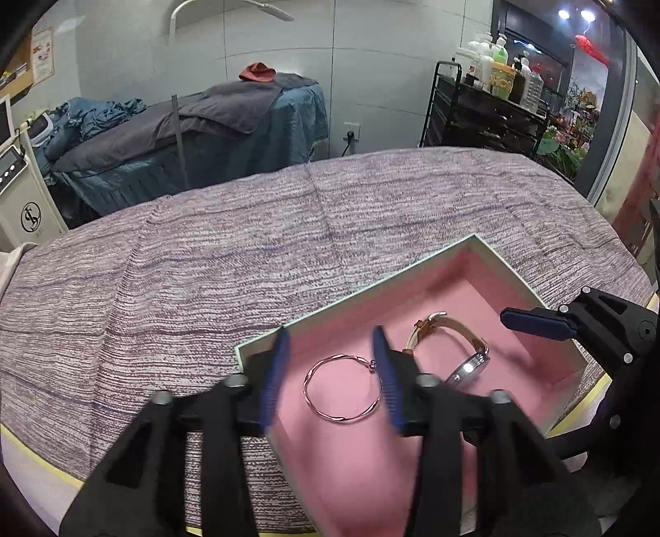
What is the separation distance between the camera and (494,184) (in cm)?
30.5

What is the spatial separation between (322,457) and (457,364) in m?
0.117

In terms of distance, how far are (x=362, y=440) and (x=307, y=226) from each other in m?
0.204

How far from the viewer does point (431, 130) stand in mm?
907

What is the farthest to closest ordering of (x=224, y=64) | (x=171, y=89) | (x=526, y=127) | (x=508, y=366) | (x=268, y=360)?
(x=171, y=89), (x=224, y=64), (x=526, y=127), (x=508, y=366), (x=268, y=360)

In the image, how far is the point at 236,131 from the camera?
60.5 cm

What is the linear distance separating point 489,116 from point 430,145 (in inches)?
14.55

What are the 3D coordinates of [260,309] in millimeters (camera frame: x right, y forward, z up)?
(-57, 203, -35)

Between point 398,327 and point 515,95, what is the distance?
88.8 centimetres

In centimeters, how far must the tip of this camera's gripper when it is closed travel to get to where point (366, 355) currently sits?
6.0

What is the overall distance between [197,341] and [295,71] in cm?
130.9

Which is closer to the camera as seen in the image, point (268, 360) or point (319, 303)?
point (268, 360)

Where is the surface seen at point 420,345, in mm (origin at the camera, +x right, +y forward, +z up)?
(69, 177, -59)

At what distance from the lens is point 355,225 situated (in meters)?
0.260

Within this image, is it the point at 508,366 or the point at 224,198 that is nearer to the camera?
the point at 508,366

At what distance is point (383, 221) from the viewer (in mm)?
263

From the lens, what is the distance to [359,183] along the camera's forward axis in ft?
1.020

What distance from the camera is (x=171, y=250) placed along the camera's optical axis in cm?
24.1

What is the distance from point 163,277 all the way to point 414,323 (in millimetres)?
239

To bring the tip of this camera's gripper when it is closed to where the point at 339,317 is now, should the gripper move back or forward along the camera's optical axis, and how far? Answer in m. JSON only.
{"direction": "forward", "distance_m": 0.031}

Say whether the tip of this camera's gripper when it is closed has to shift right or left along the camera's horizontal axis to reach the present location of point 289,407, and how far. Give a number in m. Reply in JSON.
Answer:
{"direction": "left", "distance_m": 0.027}

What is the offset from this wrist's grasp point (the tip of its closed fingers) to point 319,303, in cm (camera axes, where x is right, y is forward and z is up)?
(-0.8, 7.6, 0.5)

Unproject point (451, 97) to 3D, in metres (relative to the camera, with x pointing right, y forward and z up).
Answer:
(0.379, 0.594, 0.527)

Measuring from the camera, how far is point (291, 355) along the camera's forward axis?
0.549 feet

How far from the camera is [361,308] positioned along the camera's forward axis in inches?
6.58

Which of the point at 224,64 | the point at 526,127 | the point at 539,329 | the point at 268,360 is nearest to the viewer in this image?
the point at 268,360

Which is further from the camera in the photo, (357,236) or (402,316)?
(357,236)
